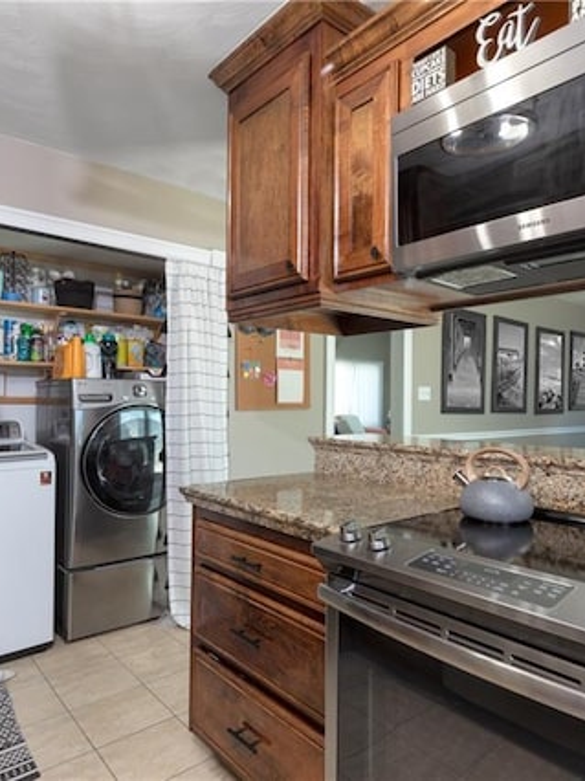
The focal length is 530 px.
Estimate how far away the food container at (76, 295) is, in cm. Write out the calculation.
Opposite edges: (54, 293), (95, 293)
Real size ≈ 26.8 cm
Apparent size = 95 − 54 = 41 px
Depth = focal length × real size / apparent size = 530 × 26.8 / 41 = 346.4 cm
